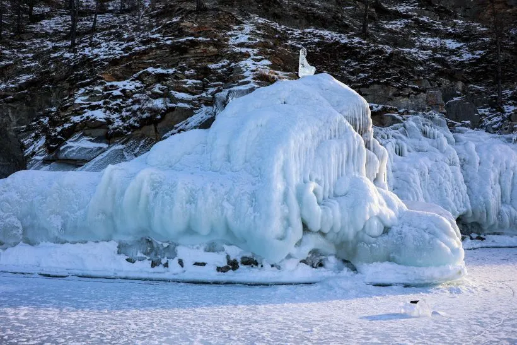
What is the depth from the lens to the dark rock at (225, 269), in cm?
836.7
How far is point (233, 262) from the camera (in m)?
8.430
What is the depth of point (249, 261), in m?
8.422
